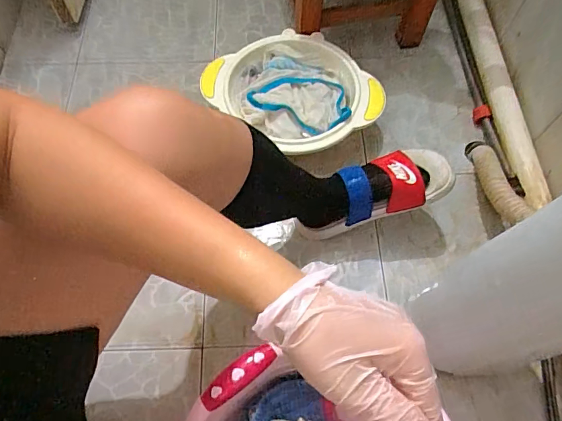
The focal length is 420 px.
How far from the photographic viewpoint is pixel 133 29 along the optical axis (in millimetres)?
957

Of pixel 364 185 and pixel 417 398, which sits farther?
pixel 364 185

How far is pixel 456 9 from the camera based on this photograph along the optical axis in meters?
0.984

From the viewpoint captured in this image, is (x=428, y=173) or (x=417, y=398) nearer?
(x=417, y=398)

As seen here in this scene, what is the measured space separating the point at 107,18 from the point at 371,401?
39.87 inches

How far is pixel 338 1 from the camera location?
0.842 metres

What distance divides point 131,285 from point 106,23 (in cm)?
81.2

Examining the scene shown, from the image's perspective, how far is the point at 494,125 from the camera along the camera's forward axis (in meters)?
0.808

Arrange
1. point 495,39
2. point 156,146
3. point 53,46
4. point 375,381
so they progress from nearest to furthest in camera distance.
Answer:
point 375,381 < point 156,146 < point 495,39 < point 53,46

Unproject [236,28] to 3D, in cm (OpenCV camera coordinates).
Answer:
(-10.7, -43.1, 98.8)

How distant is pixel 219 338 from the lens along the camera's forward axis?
667mm

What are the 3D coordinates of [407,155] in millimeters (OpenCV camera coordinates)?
(207, -89, 688)

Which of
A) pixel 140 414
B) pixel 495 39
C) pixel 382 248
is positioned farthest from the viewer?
pixel 495 39

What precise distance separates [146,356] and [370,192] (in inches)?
17.20

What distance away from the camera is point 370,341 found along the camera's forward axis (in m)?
0.223

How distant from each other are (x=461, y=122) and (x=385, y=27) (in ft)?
0.873

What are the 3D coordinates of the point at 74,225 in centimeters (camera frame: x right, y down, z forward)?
(-12.9, 0.9, 25.8)

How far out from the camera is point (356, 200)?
67.5cm

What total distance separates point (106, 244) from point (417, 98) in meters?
0.777

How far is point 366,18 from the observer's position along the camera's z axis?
0.883m

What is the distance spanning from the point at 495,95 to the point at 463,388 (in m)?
0.542

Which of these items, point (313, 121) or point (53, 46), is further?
point (53, 46)

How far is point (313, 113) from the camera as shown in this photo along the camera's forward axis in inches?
30.19
